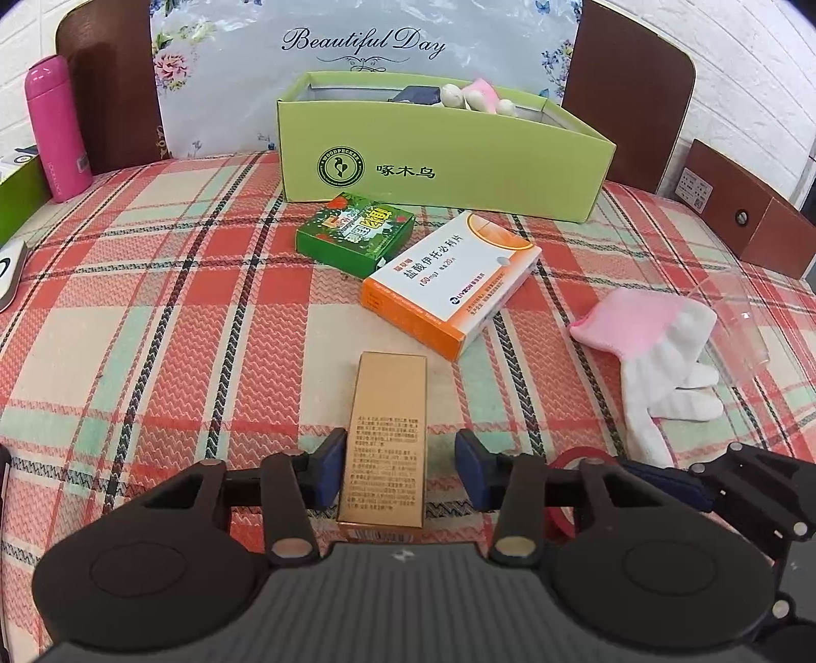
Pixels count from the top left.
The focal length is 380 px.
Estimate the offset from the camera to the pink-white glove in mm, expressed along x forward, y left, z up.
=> (185, -149, -1)
